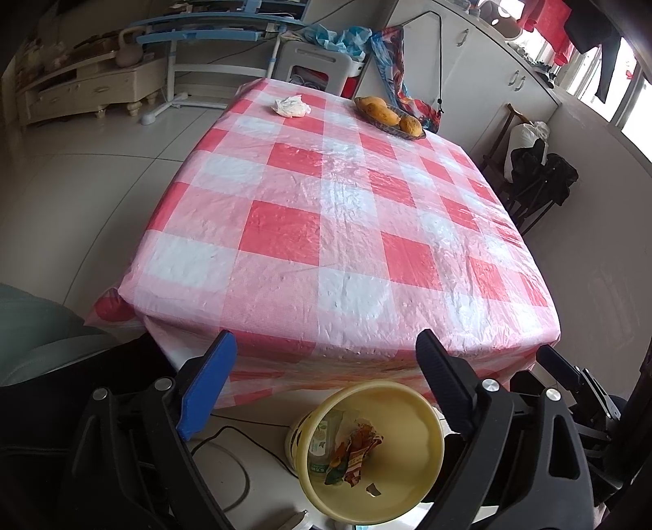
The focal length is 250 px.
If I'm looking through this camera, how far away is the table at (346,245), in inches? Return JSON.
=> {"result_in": 8}
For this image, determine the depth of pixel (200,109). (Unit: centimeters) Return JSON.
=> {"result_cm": 110}
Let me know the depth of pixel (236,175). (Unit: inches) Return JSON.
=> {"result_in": 8}
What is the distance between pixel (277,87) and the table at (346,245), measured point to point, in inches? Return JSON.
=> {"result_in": 15}
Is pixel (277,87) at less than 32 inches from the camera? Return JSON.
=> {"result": true}
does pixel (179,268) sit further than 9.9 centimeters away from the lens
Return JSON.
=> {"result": true}
